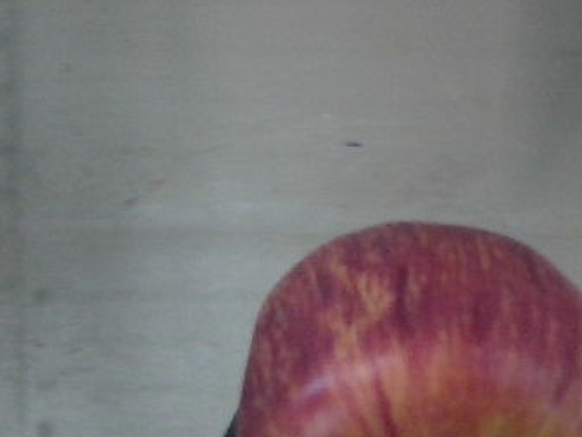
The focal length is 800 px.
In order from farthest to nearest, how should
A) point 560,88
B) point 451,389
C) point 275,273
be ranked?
point 275,273, point 560,88, point 451,389

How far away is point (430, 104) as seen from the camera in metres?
0.309

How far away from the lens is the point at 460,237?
123 millimetres

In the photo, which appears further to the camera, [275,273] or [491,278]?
[275,273]

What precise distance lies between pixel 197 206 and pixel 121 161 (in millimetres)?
35

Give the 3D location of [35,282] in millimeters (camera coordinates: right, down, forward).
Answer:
(-103, 25, 337)

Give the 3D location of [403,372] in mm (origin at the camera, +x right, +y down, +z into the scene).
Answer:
(15, 20, 106)

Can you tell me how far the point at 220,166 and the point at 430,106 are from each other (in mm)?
87

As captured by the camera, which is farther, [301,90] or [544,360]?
[301,90]

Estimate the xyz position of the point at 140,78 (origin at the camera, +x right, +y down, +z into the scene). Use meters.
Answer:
(-0.059, -0.055, 0.315)

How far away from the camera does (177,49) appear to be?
12.25 inches

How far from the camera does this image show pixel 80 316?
1.115ft

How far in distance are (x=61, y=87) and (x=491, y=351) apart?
251 mm

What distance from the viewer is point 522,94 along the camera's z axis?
1.003ft

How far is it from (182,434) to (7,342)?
0.081m

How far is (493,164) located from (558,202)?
31 millimetres

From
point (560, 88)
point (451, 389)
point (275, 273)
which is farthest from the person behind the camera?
point (275, 273)

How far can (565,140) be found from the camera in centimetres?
30.9

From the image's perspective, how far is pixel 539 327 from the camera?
109mm

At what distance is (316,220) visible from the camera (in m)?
0.324

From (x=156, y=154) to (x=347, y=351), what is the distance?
225 millimetres

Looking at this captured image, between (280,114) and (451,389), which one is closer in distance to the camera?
(451,389)

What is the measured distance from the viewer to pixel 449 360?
0.346ft
